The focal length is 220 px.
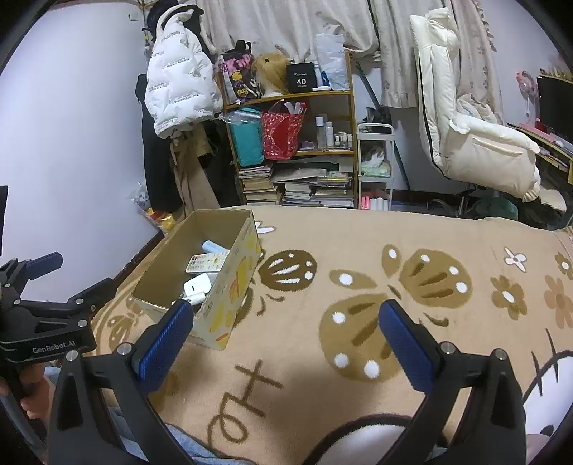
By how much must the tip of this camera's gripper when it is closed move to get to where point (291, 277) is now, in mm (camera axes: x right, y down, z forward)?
(7, 40, 287)

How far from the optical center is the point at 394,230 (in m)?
0.49

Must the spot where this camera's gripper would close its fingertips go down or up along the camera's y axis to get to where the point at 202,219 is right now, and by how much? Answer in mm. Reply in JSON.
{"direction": "up", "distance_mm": 77}

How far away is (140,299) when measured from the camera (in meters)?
0.29

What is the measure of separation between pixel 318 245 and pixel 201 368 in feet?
1.11

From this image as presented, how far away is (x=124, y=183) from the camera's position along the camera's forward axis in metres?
1.01

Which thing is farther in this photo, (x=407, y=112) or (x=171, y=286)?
(x=407, y=112)

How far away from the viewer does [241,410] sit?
0.22 m

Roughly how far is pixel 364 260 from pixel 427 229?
0.699ft

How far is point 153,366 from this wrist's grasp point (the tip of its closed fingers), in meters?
0.09

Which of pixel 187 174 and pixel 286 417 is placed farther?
pixel 187 174

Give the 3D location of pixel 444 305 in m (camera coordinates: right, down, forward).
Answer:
(0.272, 0.117, 0.298)

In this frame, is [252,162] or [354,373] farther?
[252,162]

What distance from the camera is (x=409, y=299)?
328 mm

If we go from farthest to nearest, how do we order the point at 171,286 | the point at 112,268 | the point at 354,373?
the point at 112,268, the point at 171,286, the point at 354,373

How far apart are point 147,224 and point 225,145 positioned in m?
0.72

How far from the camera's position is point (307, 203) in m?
1.27

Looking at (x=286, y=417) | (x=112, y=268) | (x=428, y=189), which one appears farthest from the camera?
(x=428, y=189)

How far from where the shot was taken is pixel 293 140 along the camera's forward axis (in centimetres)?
102.8

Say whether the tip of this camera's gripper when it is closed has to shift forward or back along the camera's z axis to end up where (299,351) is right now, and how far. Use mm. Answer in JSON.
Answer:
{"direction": "forward", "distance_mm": 164}

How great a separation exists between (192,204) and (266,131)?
621mm

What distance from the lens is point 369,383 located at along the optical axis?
0.23 m

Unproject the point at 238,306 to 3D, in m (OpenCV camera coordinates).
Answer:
(-0.084, 0.120, 0.363)

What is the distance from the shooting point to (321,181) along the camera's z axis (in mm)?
1198

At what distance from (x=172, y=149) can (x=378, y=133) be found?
41.87 inches

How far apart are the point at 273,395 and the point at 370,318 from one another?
18.8 centimetres

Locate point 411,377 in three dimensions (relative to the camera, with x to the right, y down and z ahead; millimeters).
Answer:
(51, 57, 66)
